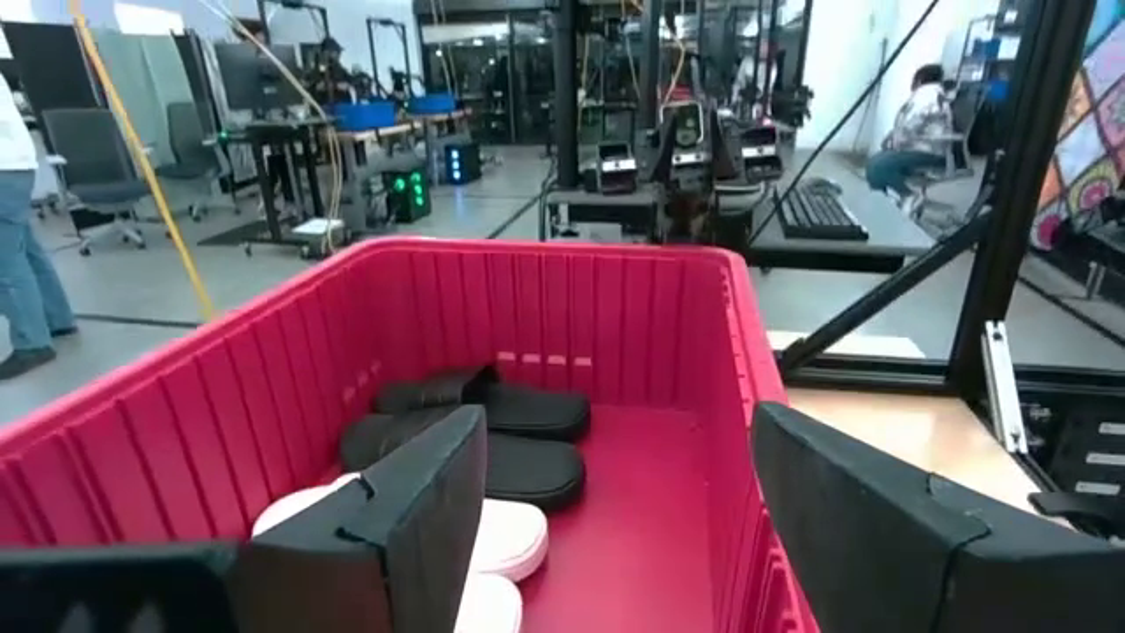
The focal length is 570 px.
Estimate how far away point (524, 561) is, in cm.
44.9
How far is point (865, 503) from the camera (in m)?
0.071
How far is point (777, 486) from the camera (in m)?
0.095
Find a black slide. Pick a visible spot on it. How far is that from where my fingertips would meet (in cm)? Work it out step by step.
Where the fingertips would meet: pixel (619, 421), depth ≈ 11.0 cm
Black slide: pixel (537, 414), depth ≈ 64.5 cm
Forward = object depth - fingertip depth = 64.5 - 11.0 = 53.5 cm
Right of the fingertips ≈ -4.4 cm
Down from the fingertips ≈ 8.5 cm
Total distance = √(forward² + right² + down²) = √(53.5² + (-4.4)² + 8.5²) = 54.3 cm
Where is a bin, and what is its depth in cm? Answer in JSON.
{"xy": [153, 459], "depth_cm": 39.6}
